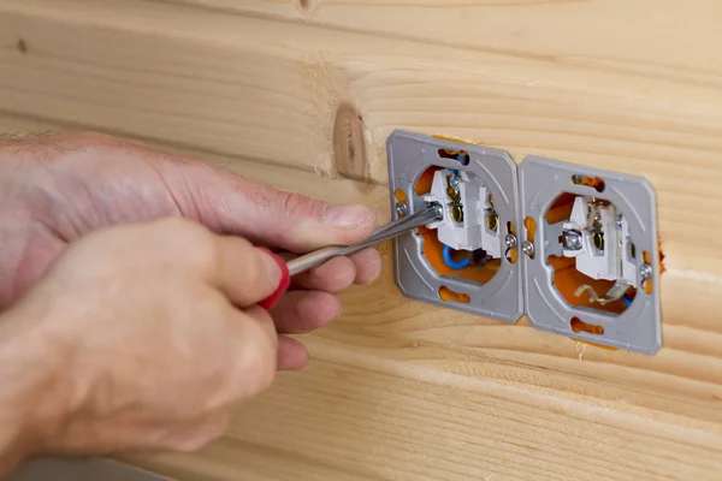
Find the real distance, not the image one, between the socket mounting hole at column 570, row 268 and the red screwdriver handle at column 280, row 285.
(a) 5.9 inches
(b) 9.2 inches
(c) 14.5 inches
a
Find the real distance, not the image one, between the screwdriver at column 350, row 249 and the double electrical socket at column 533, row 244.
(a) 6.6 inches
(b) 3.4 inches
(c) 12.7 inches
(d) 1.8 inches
b
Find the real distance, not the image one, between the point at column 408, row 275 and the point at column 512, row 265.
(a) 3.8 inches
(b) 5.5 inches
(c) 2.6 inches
c
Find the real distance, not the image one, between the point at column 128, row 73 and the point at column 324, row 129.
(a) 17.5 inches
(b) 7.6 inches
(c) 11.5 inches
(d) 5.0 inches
d
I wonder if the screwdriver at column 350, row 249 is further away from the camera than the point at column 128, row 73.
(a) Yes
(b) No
b
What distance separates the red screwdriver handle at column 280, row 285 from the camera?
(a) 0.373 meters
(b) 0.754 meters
b
